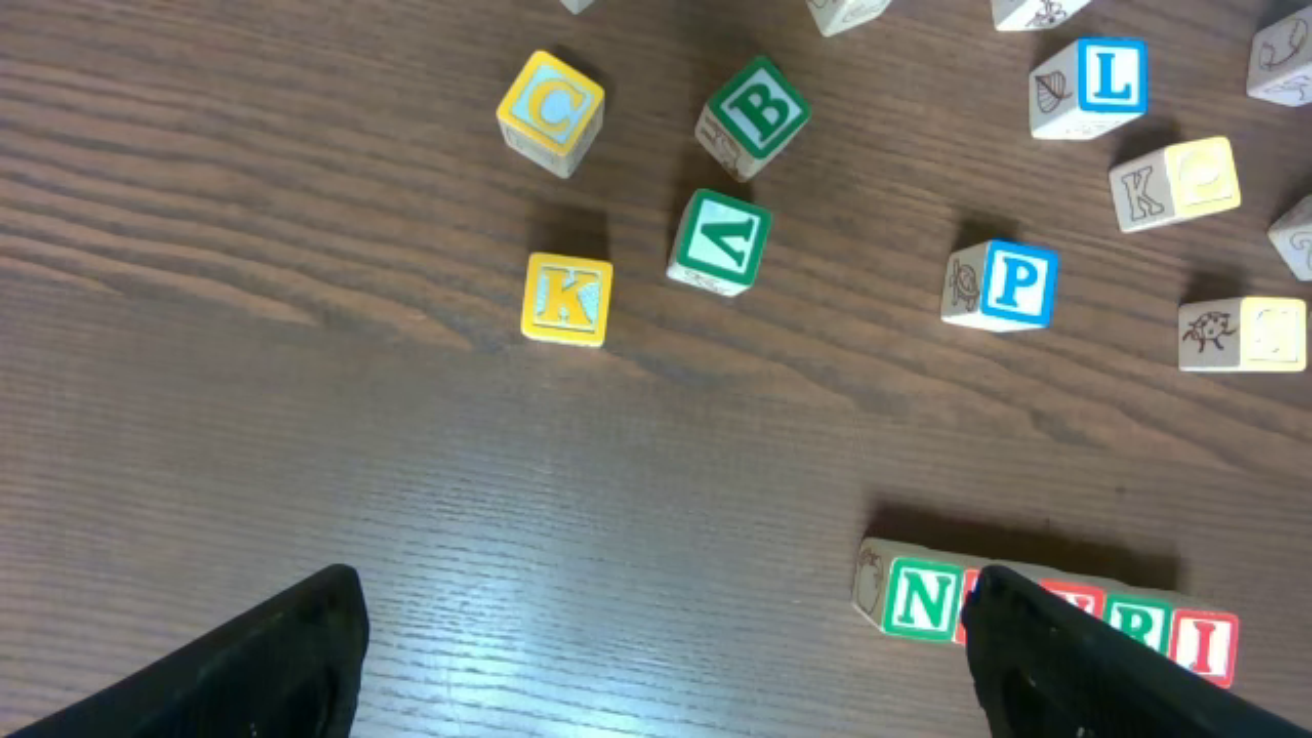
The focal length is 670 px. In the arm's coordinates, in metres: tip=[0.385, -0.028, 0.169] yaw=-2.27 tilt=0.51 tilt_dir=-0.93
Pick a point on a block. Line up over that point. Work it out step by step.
Block: at (554, 105)
Spot straight below the gripper: (601, 470)
Offset right in the picture ≈ -0.021 m
Offset up in the picture ≈ 0.135 m
Picture right, in the arm's axes = (cos(yaw), sin(yaw)) = (cos(-2.27), sin(-2.27)) = (-0.644, -0.765)
Picture up, in the arm's axes = (-sin(yaw), cos(yaw)) = (0.765, -0.644)
Move = offset right × picture right + offset up × picture up = -0.021 × (-0.644, -0.765) + 0.135 × (0.765, -0.644) = (0.117, -0.071) m
New position = tip + move = (0.385, -0.028) + (0.117, -0.071) = (0.502, -0.099) m
Distance to move = √(0.117² + (-0.071)²) = 0.137 m
Lined up to begin with (within 0.02 m)? 0.137 ≥ 0.02, so no
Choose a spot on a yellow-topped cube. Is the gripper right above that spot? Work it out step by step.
Yellow-topped cube: at (566, 285)
Spot straight below the gripper: (601, 470)
Offset right in the picture ≈ -0.015 m
Offset up in the picture ≈ 0.069 m
Picture right, in the arm's axes = (cos(yaw), sin(yaw)) = (cos(-2.27), sin(-2.27)) = (-0.644, -0.765)
Picture up, in the arm's axes = (-sin(yaw), cos(yaw)) = (0.765, -0.644)
Move = offset right × picture right + offset up × picture up = -0.015 × (-0.644, -0.765) + 0.069 × (0.765, -0.644) = (0.062, -0.033) m
New position = tip + move = (0.385, -0.028) + (0.062, -0.033) = (0.447, -0.061) m
Distance to move = √(0.062² + (-0.033)²) = 0.070 m
Lined up (within 0.02 m)? 0.070 ≥ 0.02, so no
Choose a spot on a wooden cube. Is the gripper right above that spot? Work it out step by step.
Wooden cube: at (1245, 331)
Spot straight below the gripper: (601, 470)
Offset right in the picture ≈ 0.259 m
Offset up in the picture ≈ 0.060 m
Picture right, in the arm's axes = (cos(yaw), sin(yaw)) = (cos(-2.27), sin(-2.27)) = (-0.644, -0.765)
Picture up, in the arm's axes = (-sin(yaw), cos(yaw)) = (0.765, -0.644)
Move = offset right × picture right + offset up × picture up = 0.259 × (-0.644, -0.765) + 0.060 × (0.765, -0.644) = (-0.121, -0.237) m
New position = tip + move = (0.385, -0.028) + (-0.121, -0.237) = (0.264, -0.265) m
Distance to move = √((-0.121)² + (-0.237)²) = 0.266 m
Lined up (within 0.02 m)? 0.266 ≥ 0.02, so no
